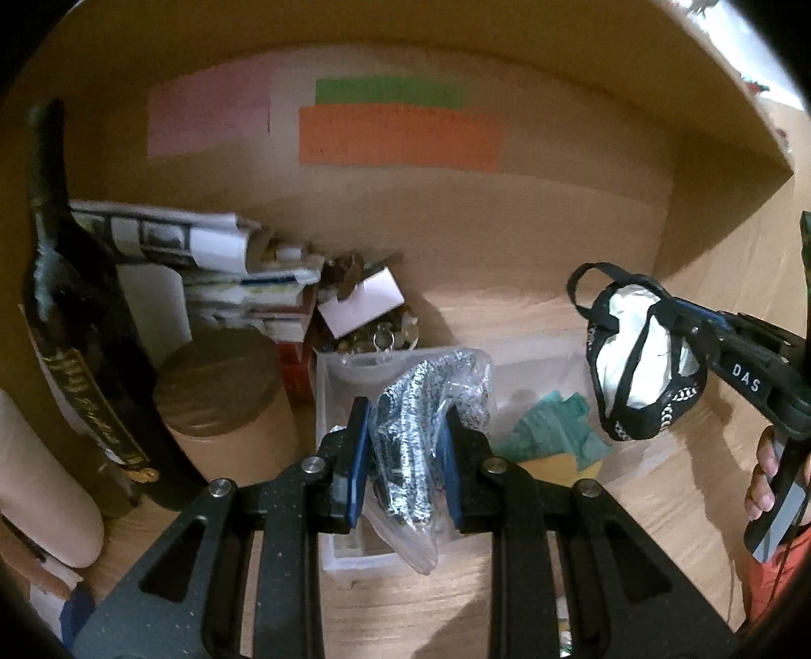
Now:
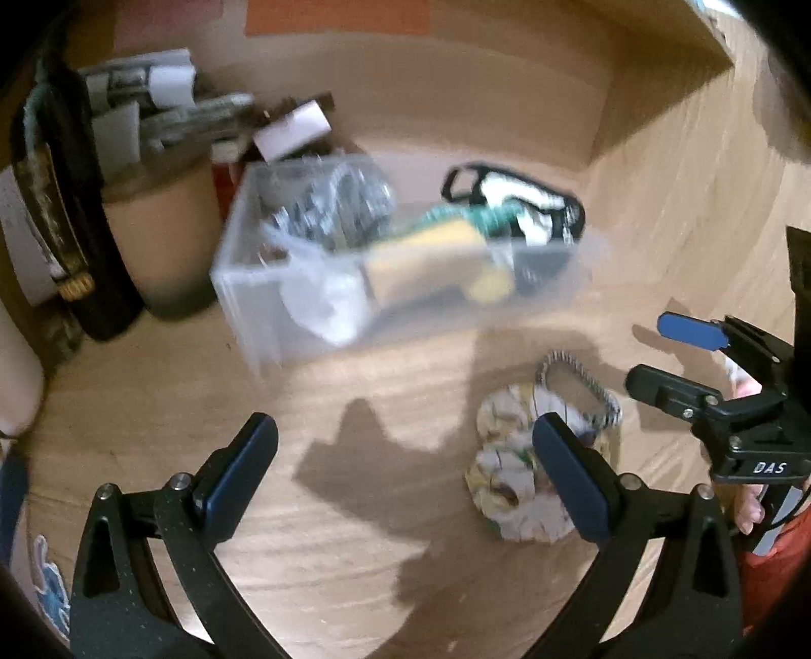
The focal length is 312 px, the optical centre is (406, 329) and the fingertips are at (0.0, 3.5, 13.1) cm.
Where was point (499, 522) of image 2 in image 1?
out of view
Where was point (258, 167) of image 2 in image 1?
[332, 358]
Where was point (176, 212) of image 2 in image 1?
[253, 444]
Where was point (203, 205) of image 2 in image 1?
[280, 428]
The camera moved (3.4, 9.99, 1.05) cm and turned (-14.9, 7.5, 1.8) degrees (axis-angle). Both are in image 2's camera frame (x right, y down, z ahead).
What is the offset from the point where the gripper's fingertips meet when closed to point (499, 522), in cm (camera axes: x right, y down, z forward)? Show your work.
In image 1: out of view, so can't triangulate
Depth by eye ≈ 11.7 cm
Right of the camera ≈ 4.2 cm
Down from the camera ≈ 8.8 cm
Offset = (right, down, depth) − fingertips = (4.2, 8.8, 11.7) − (0.0, 3.5, 13.1) = (4.2, 5.3, -1.4) cm
Between the fingers? no
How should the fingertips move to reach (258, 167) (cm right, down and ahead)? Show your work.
In image 1: (332, 358)
Lens distortion: too large to triangulate
Depth by eye ≈ 21.1 cm
Right of the camera ≈ -12.2 cm
Down from the camera ≈ -13.5 cm
Offset = (right, down, depth) − fingertips = (-12.2, -13.5, 21.1) − (0.0, 3.5, 13.1) = (-12.2, -17.0, 8.0) cm
Between the fingers? no
